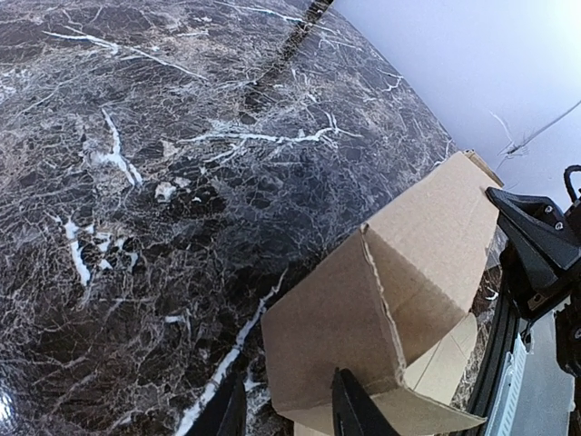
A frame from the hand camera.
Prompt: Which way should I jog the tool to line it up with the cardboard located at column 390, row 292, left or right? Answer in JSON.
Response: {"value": "right"}

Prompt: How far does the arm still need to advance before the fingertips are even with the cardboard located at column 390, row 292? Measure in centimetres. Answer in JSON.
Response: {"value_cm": 2.1}

